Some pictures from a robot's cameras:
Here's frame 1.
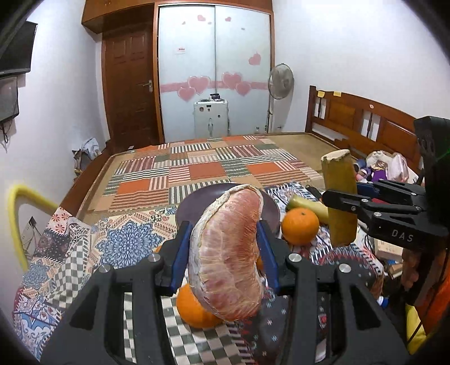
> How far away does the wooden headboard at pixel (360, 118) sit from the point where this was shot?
3.2 feet.
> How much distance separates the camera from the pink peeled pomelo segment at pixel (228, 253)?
0.3 feet.
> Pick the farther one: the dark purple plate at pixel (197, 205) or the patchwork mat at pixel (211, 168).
The patchwork mat.
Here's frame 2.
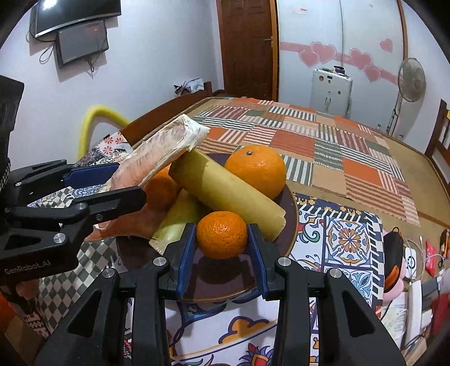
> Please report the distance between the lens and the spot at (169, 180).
0.5 feet.
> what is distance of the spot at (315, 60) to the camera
4.0 feet.
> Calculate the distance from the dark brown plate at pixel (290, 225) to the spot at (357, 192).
1.5 feet.
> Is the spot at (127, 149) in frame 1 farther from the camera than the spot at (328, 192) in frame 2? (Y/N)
Y.
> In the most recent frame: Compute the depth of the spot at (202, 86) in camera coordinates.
5.5 feet.
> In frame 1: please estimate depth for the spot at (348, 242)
0.5 feet.
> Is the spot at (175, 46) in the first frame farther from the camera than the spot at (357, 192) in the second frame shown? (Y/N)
Y.
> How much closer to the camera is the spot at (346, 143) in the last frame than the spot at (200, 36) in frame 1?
2.9 feet.
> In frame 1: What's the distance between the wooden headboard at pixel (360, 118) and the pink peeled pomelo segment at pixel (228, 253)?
4.9 feet.
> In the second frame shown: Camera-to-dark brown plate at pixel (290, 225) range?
0.5 feet.
